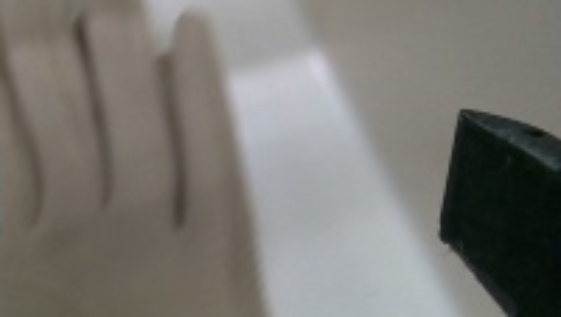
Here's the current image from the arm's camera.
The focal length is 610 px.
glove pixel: <107, 136>
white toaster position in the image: Not in view
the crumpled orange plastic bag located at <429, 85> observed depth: Crumpled orange plastic bag not found
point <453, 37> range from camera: 219 millimeters
